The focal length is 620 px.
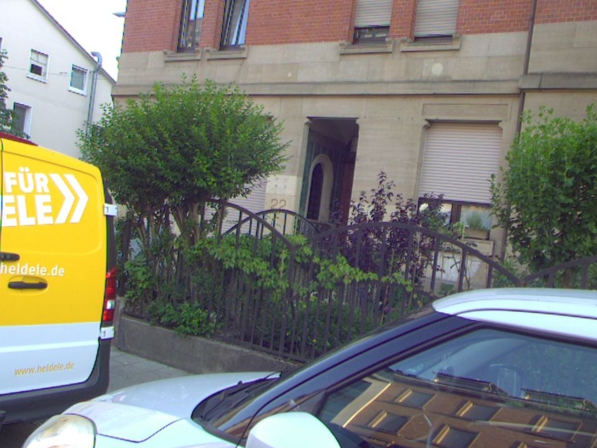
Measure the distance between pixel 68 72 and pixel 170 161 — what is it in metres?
32.6

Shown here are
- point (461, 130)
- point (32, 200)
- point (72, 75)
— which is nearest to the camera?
point (32, 200)

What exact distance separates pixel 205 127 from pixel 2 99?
24670mm

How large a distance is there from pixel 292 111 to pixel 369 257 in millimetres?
7641

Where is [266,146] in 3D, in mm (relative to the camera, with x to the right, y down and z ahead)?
(-324, -763, 6352)

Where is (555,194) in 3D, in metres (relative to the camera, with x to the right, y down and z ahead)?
(1.86, -0.20, 4.41)

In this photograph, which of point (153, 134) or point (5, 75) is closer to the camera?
point (153, 134)

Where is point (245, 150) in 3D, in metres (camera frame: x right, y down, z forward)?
(-0.52, -0.70, 6.15)

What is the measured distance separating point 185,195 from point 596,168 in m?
3.78

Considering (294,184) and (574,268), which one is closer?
(574,268)

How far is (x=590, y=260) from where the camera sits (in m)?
4.47

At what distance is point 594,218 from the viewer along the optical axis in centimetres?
437

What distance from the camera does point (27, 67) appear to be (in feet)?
110

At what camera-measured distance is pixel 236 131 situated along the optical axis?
6206mm

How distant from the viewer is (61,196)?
147 inches

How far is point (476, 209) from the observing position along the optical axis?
11164 mm

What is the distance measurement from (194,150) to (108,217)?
2.11m

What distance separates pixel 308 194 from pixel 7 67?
83.9 ft

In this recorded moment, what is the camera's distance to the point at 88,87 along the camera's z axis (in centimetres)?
3696

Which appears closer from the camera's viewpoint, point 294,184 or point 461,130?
point 461,130

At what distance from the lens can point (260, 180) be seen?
6.86 metres

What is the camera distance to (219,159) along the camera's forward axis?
5947 mm

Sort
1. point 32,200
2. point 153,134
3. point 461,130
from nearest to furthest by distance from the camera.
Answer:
point 32,200 → point 153,134 → point 461,130
